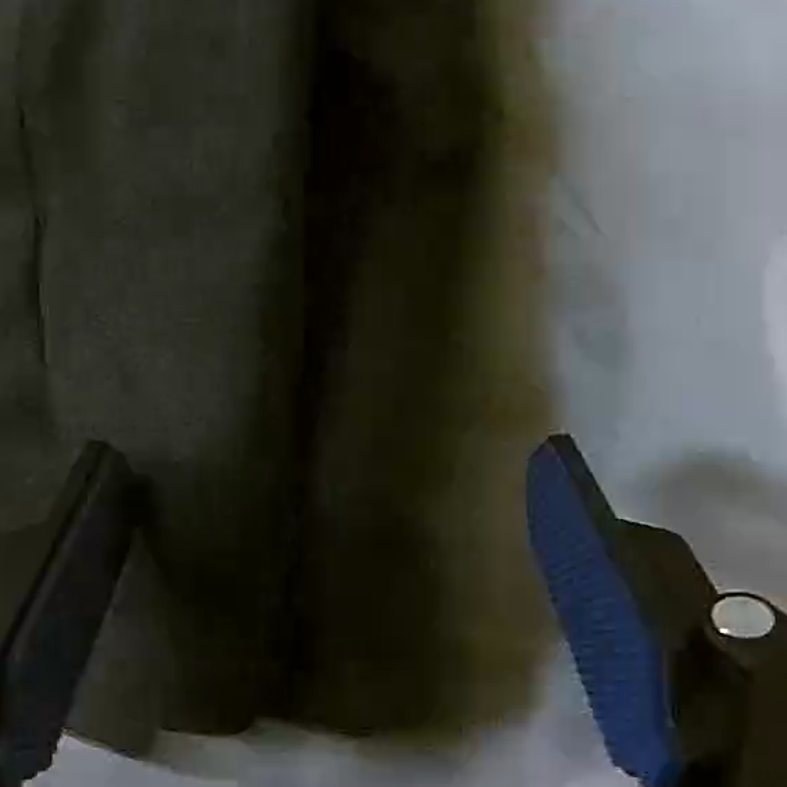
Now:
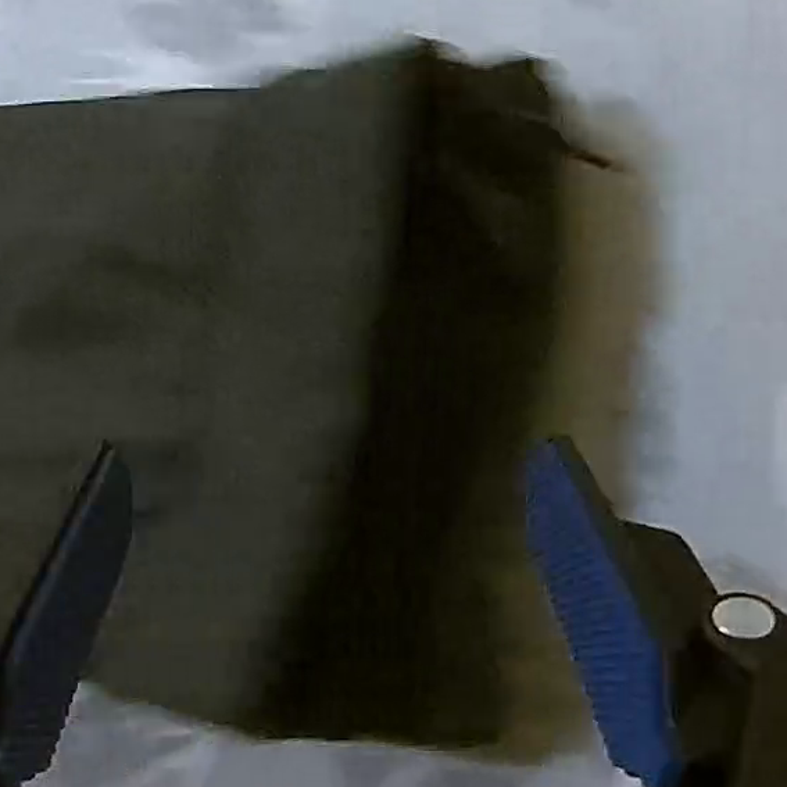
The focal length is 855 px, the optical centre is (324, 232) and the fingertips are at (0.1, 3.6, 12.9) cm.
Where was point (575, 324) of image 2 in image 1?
[504, 176]
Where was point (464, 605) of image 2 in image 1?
[385, 550]
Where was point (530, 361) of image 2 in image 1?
[453, 228]
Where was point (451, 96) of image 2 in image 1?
out of view
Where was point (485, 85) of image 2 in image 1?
out of view
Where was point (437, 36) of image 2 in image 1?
out of view
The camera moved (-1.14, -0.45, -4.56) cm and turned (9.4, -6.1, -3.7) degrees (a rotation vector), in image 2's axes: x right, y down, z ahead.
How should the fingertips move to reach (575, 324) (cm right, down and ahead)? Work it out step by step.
Match in image 1: (504, 176)
Lens distortion: too large to triangulate
Depth ≈ 20.5 cm
Right of the camera ≈ 6.2 cm
Down from the camera ≈ 2.3 cm
Offset = (right, down, depth) - fingertips = (6.2, 2.3, 20.5) - (0.1, 3.6, 12.9) = (6.1, -1.3, 7.6) cm
Would the fingertips close on that exact spot? no
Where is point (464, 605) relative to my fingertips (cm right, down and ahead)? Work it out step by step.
Match in image 1: (385, 550)
Lens distortion: too large to triangulate
Depth ≈ 17.7 cm
Right of the camera ≈ 3.1 cm
Down from the camera ≈ 8.4 cm
Offset = (right, down, depth) - fingertips = (3.1, 8.4, 17.7) - (0.1, 3.6, 12.9) = (3.0, 4.8, 4.8) cm
Would the fingertips close on that exact spot? no
